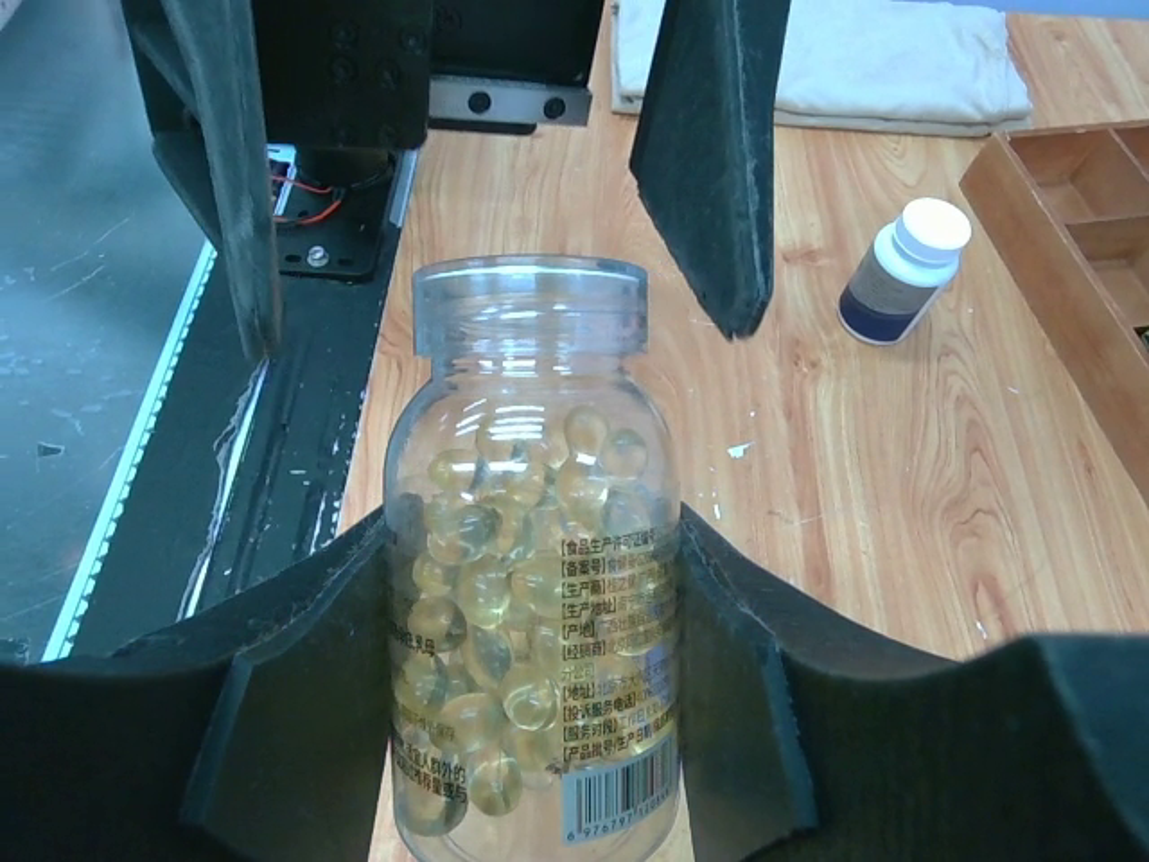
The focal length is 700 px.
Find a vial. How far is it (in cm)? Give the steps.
Location: (911, 261)
Endpoints: (860, 339), (950, 203)
Apparent size = sqrt((950 - 860)^2 + (339 - 203)^2) = 163 px
Real size: about 9.6 cm
Depth = focal length * real size / apparent size = 700 * 9.6 / 163 = 41.2 cm
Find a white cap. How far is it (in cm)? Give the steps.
Location: (930, 228)
Endpoints: (904, 213), (961, 249)
Apparent size = sqrt((961 - 904)^2 + (249 - 213)^2) = 67 px
Real size: about 3.7 cm
Depth = focal length * real size / apparent size = 700 * 3.7 / 67 = 38.7 cm
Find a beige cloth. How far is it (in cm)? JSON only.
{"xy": [868, 63], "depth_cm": 56.0}
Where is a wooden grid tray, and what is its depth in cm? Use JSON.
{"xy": [1074, 273], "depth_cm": 43.8}
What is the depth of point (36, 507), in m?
0.375
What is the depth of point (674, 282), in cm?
47.4
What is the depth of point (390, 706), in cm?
12.1
